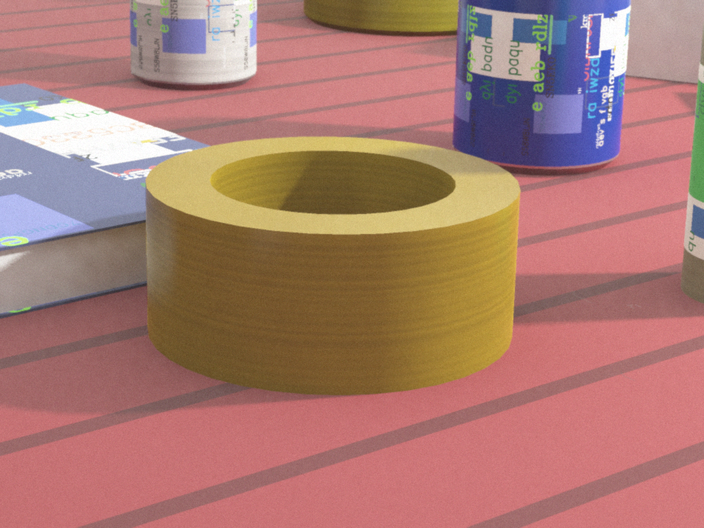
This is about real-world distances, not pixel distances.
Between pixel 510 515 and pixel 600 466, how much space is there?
0.040 metres

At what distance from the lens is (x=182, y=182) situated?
0.518 metres

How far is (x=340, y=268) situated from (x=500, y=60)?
0.863 ft

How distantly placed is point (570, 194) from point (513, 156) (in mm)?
36

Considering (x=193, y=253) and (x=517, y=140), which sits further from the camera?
(x=517, y=140)

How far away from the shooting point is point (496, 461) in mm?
443

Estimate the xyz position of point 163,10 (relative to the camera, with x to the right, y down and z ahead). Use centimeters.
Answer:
(-9.5, -12.8, 85.9)

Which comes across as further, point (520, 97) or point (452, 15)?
point (452, 15)

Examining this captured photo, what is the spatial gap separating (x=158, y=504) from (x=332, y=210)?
17.5cm

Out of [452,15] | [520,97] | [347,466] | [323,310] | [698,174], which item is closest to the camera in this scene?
[347,466]

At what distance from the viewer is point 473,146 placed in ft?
2.402

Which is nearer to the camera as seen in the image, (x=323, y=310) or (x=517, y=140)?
(x=323, y=310)

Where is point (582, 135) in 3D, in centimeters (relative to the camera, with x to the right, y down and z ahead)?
(9.8, -5.5, 71.9)

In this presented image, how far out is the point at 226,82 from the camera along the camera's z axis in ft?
2.868

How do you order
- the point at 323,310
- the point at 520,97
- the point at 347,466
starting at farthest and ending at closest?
the point at 520,97 > the point at 323,310 > the point at 347,466

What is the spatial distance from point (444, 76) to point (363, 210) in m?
0.371

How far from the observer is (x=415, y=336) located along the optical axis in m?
0.485

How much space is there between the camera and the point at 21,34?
3.325 feet

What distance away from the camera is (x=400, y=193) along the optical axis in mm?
557

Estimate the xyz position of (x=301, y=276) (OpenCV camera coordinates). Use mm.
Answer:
(-14, 4, 474)

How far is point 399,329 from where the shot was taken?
0.482 metres

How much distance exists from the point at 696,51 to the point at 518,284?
37.4 cm

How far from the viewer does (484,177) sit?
0.531m
